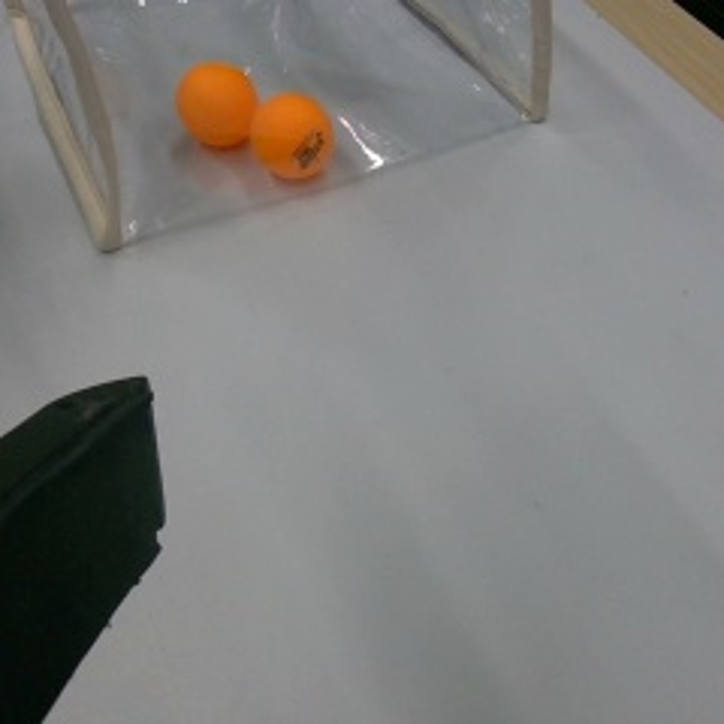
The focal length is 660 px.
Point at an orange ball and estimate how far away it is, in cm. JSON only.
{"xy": [291, 134], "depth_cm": 31.0}
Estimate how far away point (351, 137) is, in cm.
35.5
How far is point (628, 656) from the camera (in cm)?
22.2
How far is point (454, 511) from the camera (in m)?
0.246
